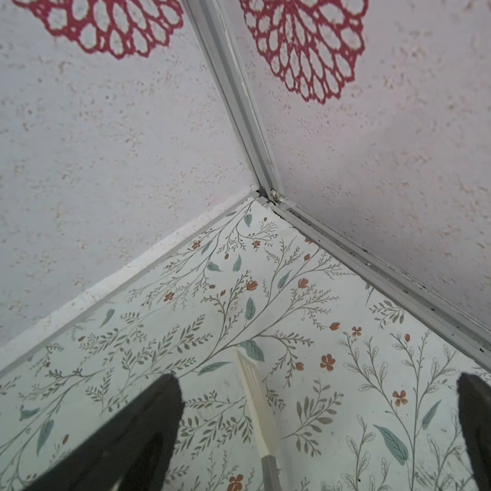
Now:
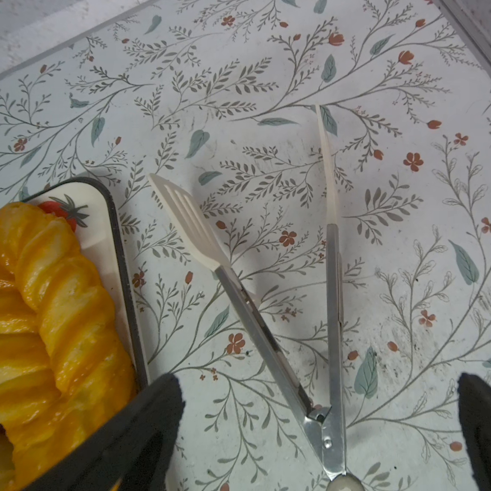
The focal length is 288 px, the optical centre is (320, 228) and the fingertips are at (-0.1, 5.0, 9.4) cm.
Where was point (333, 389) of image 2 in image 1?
out of view
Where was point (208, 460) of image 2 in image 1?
out of view
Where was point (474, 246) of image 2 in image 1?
[394, 423]
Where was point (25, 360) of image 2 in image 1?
out of view
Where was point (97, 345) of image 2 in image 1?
out of view
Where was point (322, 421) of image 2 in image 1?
out of view
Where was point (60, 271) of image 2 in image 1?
out of view
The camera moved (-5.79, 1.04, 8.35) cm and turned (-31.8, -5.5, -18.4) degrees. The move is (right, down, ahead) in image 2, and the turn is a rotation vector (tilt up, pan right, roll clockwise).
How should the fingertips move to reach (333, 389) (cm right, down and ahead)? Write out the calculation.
Same point in image 1: out of view, so can't triangulate
Depth ≈ 18.0 cm
Right of the camera ≈ 0.8 cm
Down from the camera ≈ 9.5 cm
From the fingertips = (right, down, depth) - fingertips = (0.8, 9.5, 18.0) - (-0.1, 5.0, 9.4) = (0.9, 4.5, 8.6) cm
Between the fingers? no
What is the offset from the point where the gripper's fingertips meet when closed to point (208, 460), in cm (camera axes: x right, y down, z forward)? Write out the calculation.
Same point in image 1: out of view, so can't triangulate
Depth ≈ 21.3 cm
Right of the camera ≈ -8.4 cm
Down from the camera ≈ 16.2 cm
From the fingertips = (right, down, depth) - fingertips = (-8.4, 16.2, 21.3) - (-0.1, 5.0, 9.4) = (-8.3, 11.2, 11.9) cm
Between the fingers? no
